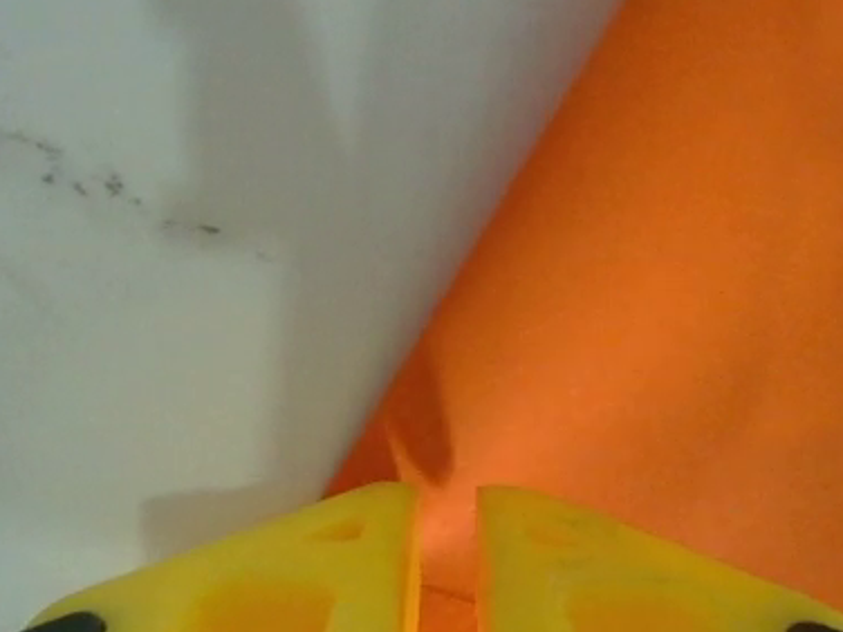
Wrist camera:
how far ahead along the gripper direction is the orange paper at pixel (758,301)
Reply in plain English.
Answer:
Looks like 2.3 cm.
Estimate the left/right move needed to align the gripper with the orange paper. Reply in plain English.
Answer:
From here, 3.8 cm to the right.
